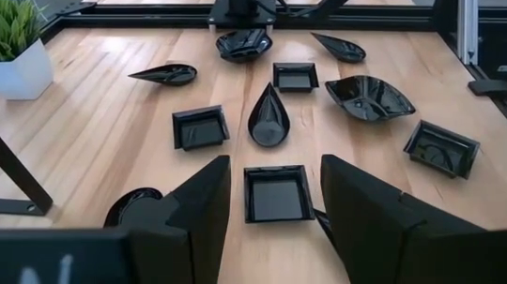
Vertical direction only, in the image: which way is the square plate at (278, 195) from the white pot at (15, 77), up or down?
Down
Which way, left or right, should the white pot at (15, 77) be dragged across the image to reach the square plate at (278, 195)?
Right
